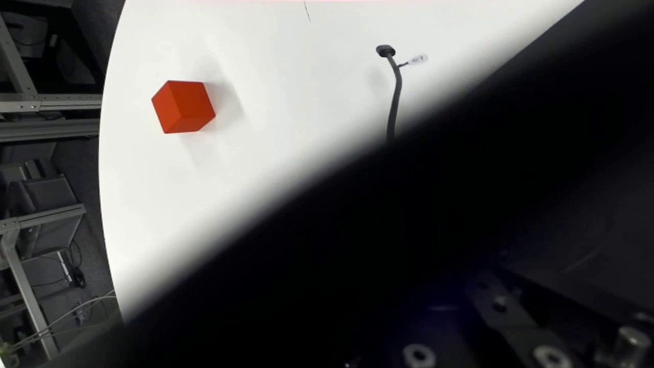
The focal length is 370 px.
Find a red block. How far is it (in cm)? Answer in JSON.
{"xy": [184, 108], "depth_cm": 46.7}
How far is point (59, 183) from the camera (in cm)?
382.8
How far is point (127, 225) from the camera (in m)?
0.757
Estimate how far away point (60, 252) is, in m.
4.295
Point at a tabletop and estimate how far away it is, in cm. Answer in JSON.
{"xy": [148, 214], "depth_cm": 68.4}
